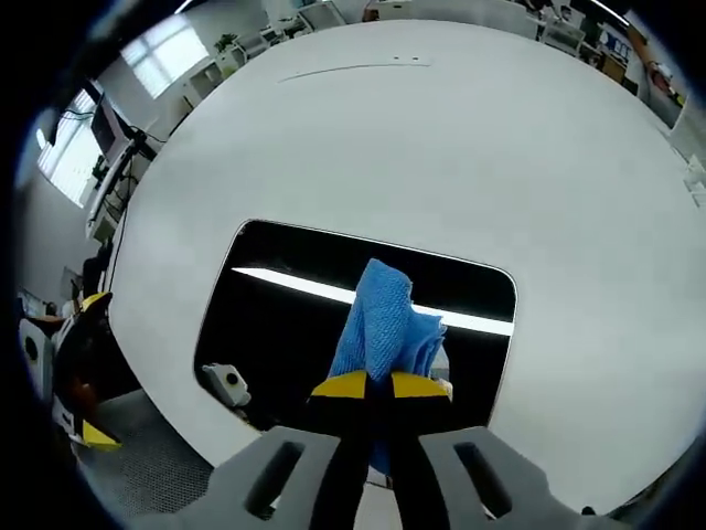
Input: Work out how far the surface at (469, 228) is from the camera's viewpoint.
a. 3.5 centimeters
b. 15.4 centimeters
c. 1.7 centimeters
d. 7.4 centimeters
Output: b.
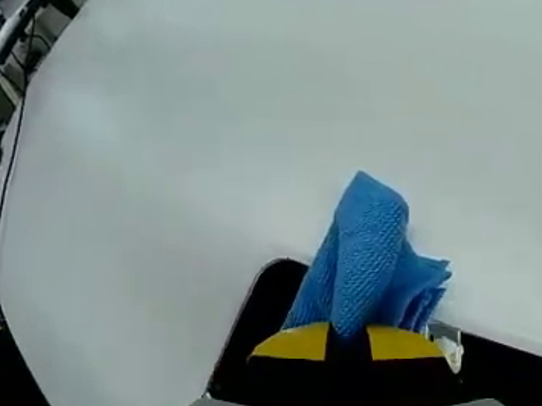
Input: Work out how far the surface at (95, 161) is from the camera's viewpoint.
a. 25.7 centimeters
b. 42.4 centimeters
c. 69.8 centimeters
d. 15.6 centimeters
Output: a.
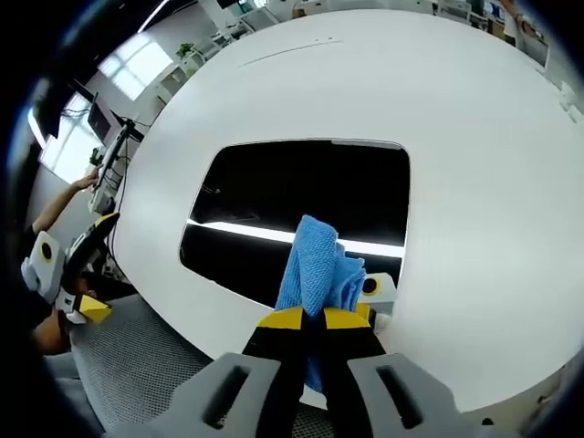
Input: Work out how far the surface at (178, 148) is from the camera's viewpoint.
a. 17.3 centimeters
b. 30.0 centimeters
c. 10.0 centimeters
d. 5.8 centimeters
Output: b.
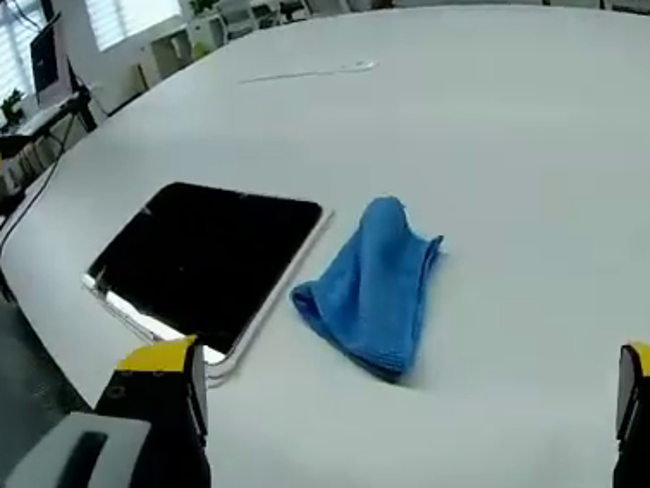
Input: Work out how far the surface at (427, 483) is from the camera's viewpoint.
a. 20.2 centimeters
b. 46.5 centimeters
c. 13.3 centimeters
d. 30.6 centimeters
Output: c.
